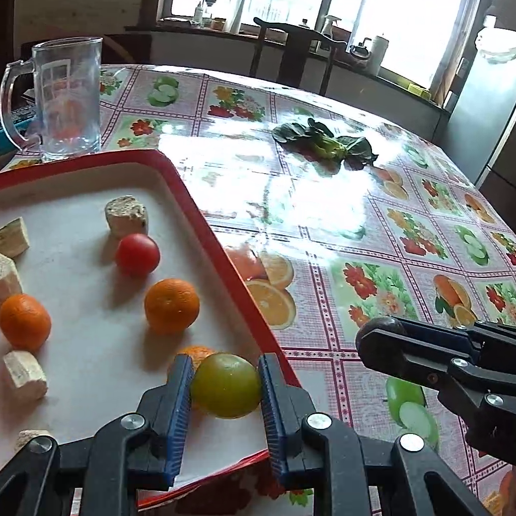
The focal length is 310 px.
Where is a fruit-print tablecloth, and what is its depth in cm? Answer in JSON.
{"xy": [391, 234], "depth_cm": 34.2}
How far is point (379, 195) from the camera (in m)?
0.401
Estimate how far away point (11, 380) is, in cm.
13.7
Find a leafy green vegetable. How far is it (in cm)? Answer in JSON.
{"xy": [325, 141], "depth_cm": 41.8}
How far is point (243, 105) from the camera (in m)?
0.462
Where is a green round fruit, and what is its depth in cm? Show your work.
Position in the image: (226, 384)
Edges: (215, 417), (240, 356)
Size in the image = √((240 − 215)² + (417 − 356)²) = 66 px
Real size ≈ 2.5 cm
Depth = focal length × real size ÷ size in the image = 310 × 2.5 ÷ 66 = 11.7 cm
